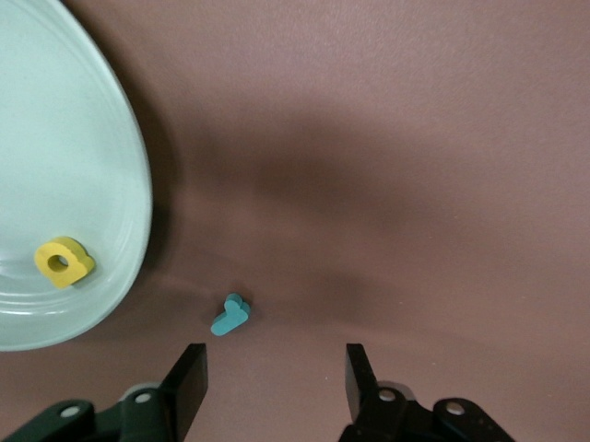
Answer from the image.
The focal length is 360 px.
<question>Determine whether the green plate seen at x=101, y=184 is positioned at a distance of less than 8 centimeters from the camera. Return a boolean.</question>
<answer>False</answer>
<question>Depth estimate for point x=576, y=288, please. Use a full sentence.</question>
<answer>The z-distance from the camera to point x=576, y=288 is 19.1 centimeters.</answer>
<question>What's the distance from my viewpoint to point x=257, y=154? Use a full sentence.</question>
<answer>Point x=257, y=154 sits 17.3 centimeters from the camera.</answer>
